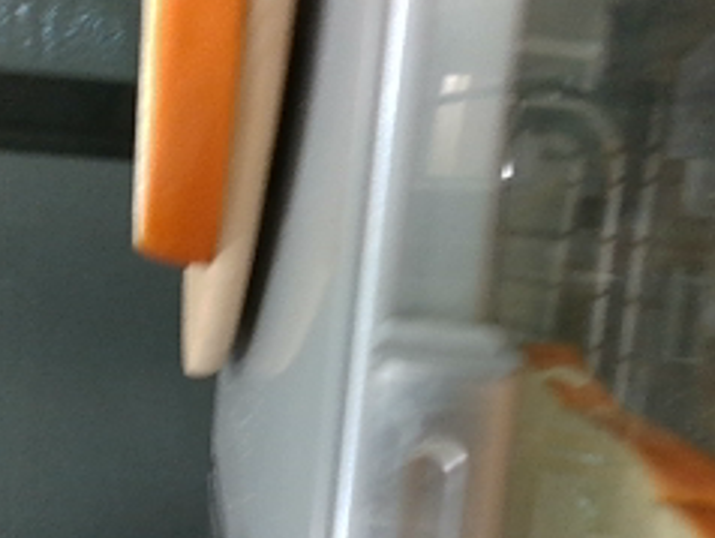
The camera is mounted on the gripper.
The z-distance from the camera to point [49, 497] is 53.5 cm.
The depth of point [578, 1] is 18.4 cm.
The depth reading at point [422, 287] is 17.5 cm.
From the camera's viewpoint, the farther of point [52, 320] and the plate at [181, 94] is point [52, 320].
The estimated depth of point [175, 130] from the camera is 21.5 cm.
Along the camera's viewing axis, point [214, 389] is 53.3 cm out.
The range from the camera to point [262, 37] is 21.3 cm.
